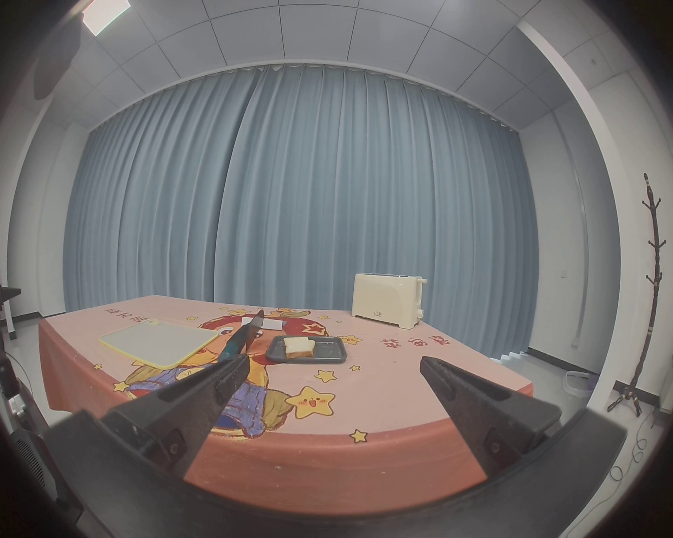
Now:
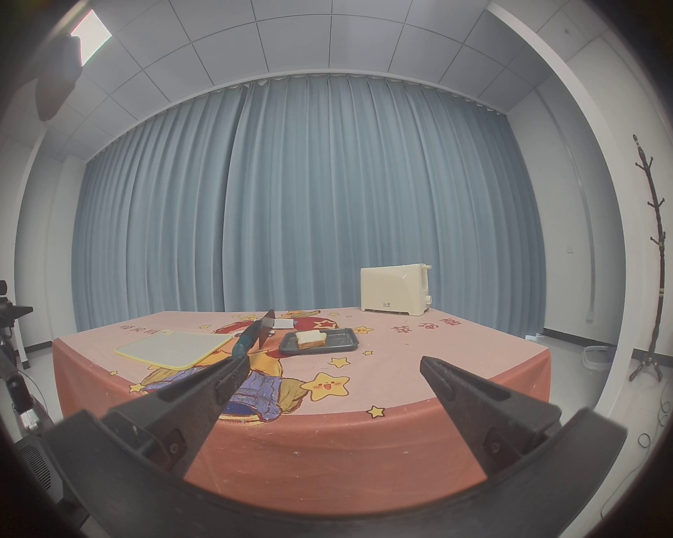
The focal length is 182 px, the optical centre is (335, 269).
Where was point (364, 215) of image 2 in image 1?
[365, 216]
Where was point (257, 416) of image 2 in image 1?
[241, 431]
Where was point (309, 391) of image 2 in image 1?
[294, 407]
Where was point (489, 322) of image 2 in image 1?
[476, 338]
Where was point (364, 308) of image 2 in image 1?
[354, 314]
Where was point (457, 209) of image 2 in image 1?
[458, 221]
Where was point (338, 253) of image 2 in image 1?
[334, 252]
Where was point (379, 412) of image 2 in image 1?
[361, 437]
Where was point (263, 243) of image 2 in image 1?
[259, 233]
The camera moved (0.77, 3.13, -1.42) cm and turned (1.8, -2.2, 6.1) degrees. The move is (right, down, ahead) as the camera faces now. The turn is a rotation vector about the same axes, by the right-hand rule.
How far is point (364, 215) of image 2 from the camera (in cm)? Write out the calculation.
Match in image 1: (365, 216)
Lens distortion: small
Corrected for the turn = (365, 216) rotated by (-1.8, 2.2, -6.1) degrees = (366, 219)
Shift in y = 219 - 215 = 4 px, too small to triangulate
Estimated depth: about 123.8 cm
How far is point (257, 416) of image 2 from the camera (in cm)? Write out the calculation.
Match in image 1: (241, 431)
Lens distortion: too large to triangulate
Estimated depth: about 15.8 cm
